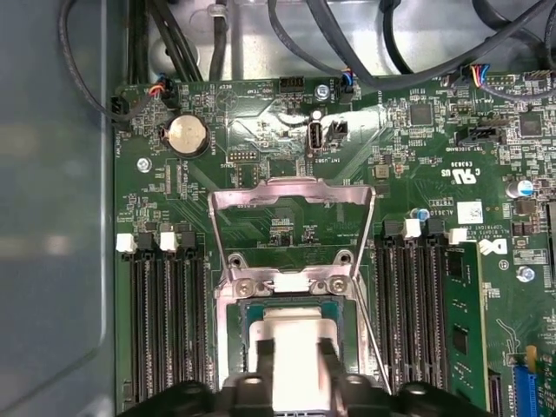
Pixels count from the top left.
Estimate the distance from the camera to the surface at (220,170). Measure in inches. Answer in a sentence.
The distance between the lens and the surface at (220,170) is 7.1 in.
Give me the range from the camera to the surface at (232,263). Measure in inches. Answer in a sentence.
Relative to the camera, the surface at (232,263) sits at a depth of 6.9 in.
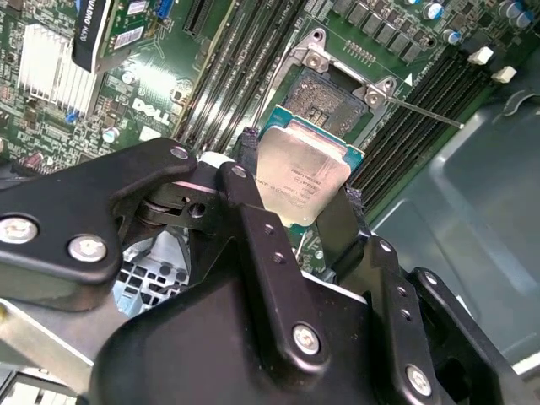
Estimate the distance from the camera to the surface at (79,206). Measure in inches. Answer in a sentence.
The distance between the lens and the surface at (79,206) is 2.7 in.
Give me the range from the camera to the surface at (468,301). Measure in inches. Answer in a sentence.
Relative to the camera, the surface at (468,301) sits at a depth of 6.8 in.
